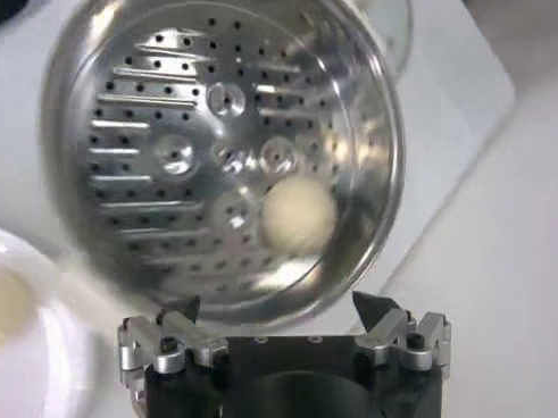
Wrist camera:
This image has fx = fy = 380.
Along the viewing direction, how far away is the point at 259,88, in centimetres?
About 36.8 cm.
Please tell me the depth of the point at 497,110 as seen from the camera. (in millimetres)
About 720 mm.
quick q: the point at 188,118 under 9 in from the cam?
Nope.
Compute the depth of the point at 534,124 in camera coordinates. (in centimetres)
About 65.5 cm.
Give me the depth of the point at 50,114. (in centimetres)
About 23.9 cm.
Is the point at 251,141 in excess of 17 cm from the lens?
Yep.
